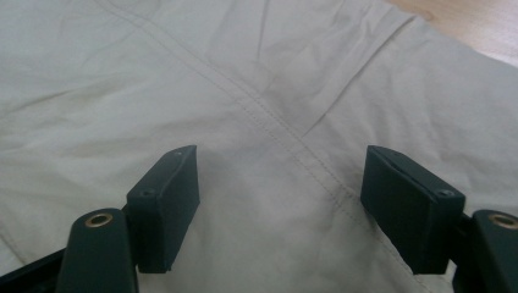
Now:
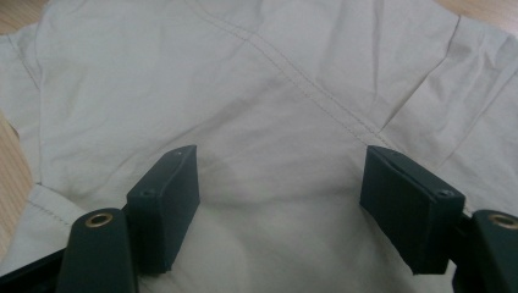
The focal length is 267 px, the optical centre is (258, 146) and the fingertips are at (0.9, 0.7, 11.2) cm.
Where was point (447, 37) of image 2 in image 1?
[335, 9]
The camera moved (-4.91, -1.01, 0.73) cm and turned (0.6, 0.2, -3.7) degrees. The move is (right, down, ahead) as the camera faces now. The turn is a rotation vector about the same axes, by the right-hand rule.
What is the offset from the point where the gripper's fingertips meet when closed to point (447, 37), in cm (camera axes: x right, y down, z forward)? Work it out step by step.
Match in image 1: (335, 9)
Lens distortion: small
Corrected for the turn = (335, 9) rotated by (-0.6, -0.2, 3.7) degrees = (342, 18)
Disparity in x = 342 - 447 = -105 px
Pixels from centre = 342 - 258 = 84 px
Depth = (focal length · move right - pixels from centre · move ahead) / disparity = (267 · (-4.91) - 84 · 0.73) / (-105) = (-1310.97 - 61.32) / (-105) = -1372.29 / (-105) = 13.1 cm
Right of the camera = (x - centre x) · depth / focal length = (447 - 258) · 13.1 / 267 = 9.3 cm
Down from the camera = (y - centre y) · depth / focal length = (37 - 146) · 13.1 / 267 = -5.3 cm
Offset = (right, down, depth) - fingertips = (9.3, -5.3, 13.1) - (0.9, 0.7, 11.2) = (8.4, -6.0, 1.9) cm
Would the fingertips close on that exact spot? no
